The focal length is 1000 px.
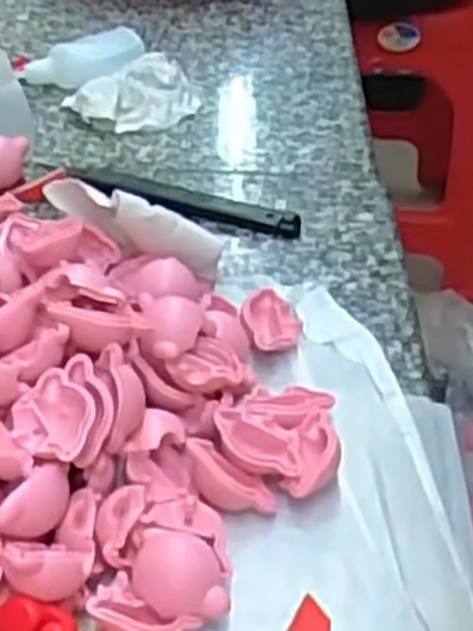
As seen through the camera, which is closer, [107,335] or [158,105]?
[107,335]

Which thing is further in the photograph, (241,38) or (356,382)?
(241,38)

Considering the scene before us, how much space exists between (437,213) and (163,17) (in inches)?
39.71

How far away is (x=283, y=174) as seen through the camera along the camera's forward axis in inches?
23.40

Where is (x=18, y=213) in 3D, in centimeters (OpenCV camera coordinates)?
(-11.5, -5.4, 52.5)

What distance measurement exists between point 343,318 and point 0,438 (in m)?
0.190

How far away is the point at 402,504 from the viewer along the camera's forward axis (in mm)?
378

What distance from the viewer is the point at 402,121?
2190 mm

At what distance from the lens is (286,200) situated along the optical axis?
1.827 ft

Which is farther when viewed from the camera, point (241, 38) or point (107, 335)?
point (241, 38)

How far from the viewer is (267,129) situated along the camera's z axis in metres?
0.637

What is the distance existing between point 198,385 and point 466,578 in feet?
0.385

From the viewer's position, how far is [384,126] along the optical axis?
2158 millimetres

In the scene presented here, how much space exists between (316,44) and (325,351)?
1.234 feet

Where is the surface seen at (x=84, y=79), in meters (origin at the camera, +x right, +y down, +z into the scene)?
(-0.102, -0.160, 0.666)

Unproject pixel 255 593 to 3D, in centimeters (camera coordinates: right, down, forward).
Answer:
(0.6, 9.4, 34.3)

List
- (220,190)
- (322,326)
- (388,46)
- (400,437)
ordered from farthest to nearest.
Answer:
1. (388,46)
2. (220,190)
3. (322,326)
4. (400,437)

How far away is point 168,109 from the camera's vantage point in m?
0.640

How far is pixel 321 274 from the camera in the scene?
50.2 centimetres

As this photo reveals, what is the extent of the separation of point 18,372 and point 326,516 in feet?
0.406

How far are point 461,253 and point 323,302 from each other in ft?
4.260

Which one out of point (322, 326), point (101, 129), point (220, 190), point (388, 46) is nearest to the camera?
point (322, 326)

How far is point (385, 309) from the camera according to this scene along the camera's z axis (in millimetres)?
481
